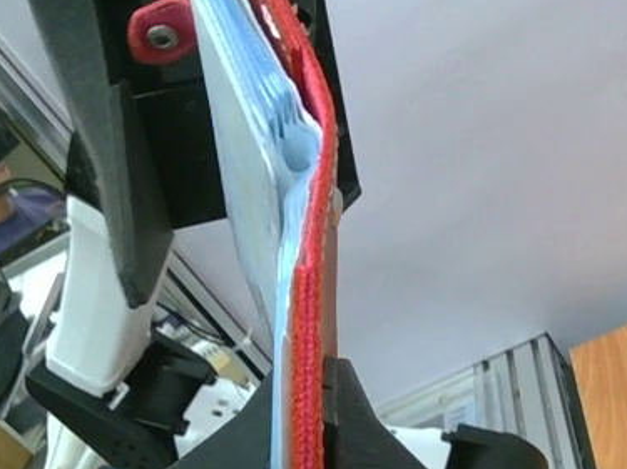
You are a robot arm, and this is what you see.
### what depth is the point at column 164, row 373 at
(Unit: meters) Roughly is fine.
0.54 meters

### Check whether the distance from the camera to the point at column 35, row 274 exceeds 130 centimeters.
no

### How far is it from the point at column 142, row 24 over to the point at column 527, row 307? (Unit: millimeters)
612 millimeters

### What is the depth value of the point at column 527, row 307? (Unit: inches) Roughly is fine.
30 inches

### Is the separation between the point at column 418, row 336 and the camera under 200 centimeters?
yes

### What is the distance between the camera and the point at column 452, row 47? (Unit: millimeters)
651 millimeters

